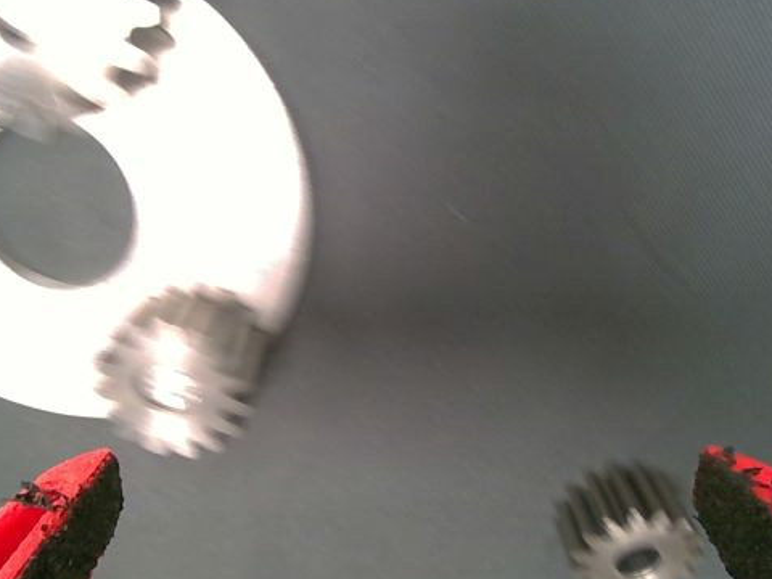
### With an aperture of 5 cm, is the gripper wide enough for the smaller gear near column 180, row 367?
Yes.

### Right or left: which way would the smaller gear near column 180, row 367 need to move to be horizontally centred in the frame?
Right.

